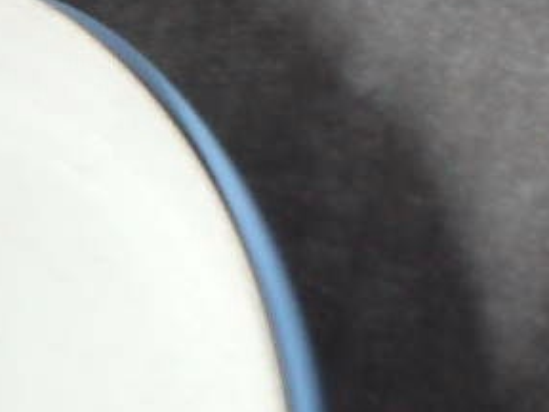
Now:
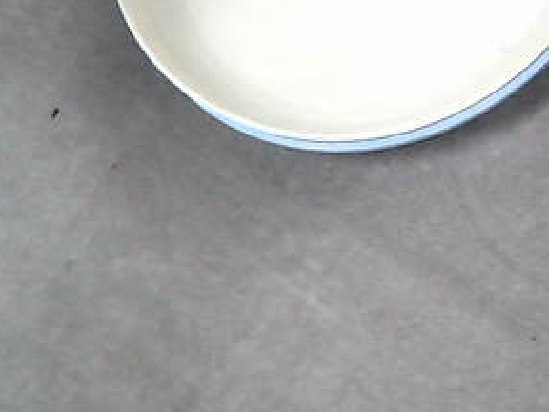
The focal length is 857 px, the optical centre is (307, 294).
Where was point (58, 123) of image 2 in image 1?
out of view
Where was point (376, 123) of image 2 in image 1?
out of view
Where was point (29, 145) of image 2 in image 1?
out of view
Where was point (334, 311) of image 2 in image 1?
out of view
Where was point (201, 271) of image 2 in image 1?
out of view
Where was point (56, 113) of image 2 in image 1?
out of view
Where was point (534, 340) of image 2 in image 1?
out of view
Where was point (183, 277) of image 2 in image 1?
out of view
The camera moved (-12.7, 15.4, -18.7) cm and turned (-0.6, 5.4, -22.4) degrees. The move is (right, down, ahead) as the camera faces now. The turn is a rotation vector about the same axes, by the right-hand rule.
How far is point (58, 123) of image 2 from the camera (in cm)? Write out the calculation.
In image 1: out of view, so can't triangulate
Depth by eye: about 39.1 cm
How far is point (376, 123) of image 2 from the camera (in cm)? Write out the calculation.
In image 1: out of view, so can't triangulate
Depth by eye: about 33.3 cm
